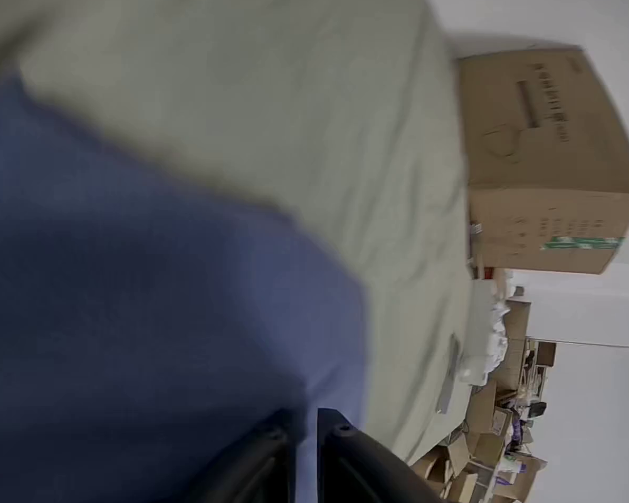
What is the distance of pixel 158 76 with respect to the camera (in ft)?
0.36

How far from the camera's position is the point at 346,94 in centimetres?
23.2

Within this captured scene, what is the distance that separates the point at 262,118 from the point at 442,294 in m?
0.37

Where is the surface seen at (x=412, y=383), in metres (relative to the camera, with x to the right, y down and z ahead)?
(0.117, 0.153, 0.319)

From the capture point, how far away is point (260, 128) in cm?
15.5

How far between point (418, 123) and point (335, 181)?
0.828ft

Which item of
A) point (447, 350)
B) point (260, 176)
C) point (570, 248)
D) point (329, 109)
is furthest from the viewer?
point (570, 248)

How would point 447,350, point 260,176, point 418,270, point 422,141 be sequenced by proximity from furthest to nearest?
point 447,350 → point 422,141 → point 418,270 → point 260,176

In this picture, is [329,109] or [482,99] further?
[482,99]

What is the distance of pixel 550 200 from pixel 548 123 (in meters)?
0.23

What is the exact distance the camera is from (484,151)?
0.71m

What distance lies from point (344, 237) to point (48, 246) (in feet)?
0.57

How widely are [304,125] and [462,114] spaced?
82.3cm

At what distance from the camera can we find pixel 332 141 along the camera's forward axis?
0.21 meters

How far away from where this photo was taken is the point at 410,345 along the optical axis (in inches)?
12.25

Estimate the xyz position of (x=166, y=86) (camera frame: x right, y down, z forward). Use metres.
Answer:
(-0.064, -0.075, 0.112)

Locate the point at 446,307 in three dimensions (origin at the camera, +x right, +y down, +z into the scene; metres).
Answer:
(0.210, 0.085, 0.441)

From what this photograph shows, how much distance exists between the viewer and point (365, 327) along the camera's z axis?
0.739 feet

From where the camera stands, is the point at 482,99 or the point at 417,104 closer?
the point at 417,104

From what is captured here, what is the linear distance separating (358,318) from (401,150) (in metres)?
0.20

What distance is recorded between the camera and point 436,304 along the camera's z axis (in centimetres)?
39.0

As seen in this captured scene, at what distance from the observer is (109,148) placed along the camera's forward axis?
0.09m

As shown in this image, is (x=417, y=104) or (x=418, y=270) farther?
(x=417, y=104)
